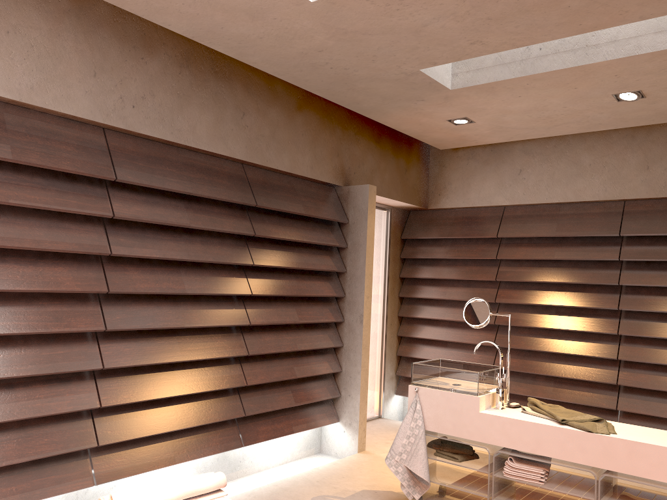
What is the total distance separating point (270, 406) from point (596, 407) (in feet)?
8.51

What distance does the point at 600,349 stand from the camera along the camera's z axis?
4.49 meters

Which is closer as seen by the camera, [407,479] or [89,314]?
[89,314]

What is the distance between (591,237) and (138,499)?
13.3 ft

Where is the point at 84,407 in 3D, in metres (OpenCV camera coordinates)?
(-1.20, 0.76, 2.79)

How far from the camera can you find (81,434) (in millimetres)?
2809

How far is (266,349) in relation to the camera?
3.77 meters

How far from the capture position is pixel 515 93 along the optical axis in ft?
12.1

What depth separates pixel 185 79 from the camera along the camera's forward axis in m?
3.35

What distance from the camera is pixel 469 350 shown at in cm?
519

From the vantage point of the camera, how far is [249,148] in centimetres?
374

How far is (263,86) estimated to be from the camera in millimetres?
3841

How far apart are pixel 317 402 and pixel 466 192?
2.39 metres

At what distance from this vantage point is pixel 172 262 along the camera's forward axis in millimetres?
3295

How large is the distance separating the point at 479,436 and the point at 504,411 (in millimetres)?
191

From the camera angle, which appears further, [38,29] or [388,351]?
[388,351]

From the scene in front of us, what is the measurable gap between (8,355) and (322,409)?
7.58ft

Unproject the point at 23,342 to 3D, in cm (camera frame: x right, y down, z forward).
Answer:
(-141, 42, 264)

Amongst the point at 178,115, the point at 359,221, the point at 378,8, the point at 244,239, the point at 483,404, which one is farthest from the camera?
the point at 359,221

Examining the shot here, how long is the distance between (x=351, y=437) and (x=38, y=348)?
94.5 inches

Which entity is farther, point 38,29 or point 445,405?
point 445,405

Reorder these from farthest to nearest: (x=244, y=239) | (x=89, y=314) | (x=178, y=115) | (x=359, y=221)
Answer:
(x=359, y=221) → (x=244, y=239) → (x=178, y=115) → (x=89, y=314)

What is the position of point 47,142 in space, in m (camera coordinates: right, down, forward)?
(-1.34, -0.50, 2.71)
